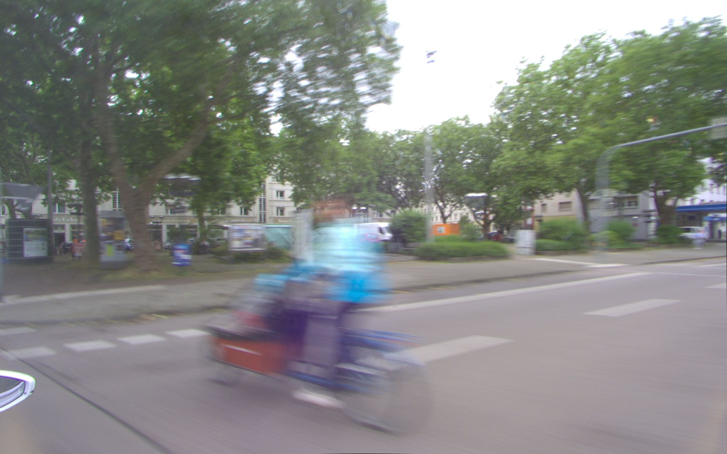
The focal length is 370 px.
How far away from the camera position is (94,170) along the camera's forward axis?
25685mm

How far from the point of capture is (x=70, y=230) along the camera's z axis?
173 ft

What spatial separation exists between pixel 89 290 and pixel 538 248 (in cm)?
2317

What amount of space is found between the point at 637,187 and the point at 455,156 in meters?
21.6

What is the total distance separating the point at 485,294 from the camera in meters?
10.5

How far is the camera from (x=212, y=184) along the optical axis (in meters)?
24.0

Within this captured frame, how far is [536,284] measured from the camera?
1233cm

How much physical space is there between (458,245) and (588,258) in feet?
27.7

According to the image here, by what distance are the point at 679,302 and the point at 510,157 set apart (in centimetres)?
3729

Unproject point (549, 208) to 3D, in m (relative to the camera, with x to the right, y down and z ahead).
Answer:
(33.53, -4.40, 67.20)

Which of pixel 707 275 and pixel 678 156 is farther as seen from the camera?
pixel 678 156

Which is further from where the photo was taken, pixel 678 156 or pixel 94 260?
pixel 678 156

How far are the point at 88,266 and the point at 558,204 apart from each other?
6758 centimetres

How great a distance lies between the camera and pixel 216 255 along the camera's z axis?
2460 centimetres

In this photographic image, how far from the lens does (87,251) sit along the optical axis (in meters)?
20.6

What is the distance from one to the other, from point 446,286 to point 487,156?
145 feet

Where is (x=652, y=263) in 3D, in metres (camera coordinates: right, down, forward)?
(15.11, 1.50, 19.47)

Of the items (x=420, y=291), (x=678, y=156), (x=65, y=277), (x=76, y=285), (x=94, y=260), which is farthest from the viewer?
(x=678, y=156)

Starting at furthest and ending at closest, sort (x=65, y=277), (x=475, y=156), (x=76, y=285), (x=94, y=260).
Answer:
(x=475, y=156)
(x=94, y=260)
(x=65, y=277)
(x=76, y=285)

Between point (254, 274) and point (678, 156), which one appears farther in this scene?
point (678, 156)

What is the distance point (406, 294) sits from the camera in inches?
423

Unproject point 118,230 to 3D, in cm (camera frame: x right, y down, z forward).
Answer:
(-1204, -17, 1823)

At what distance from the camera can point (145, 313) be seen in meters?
7.87
